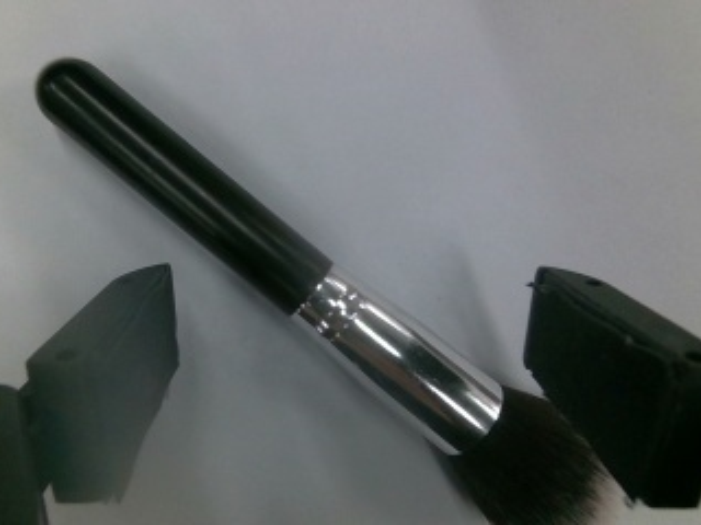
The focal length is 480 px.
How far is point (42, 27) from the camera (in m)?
0.118
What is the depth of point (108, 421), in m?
0.065
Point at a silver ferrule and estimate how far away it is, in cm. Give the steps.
Location: (443, 394)
Edges: (311, 296), (487, 430)
Apparent size = √((487 − 311)² + (430 − 296)²) = 221 px
Real size ≈ 5.1 cm
Depth = focal length × real size ÷ apparent size = 480 × 5.1 ÷ 221 = 11.1 cm
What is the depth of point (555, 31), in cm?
12.2
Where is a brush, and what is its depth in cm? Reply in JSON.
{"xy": [522, 464], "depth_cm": 10.6}
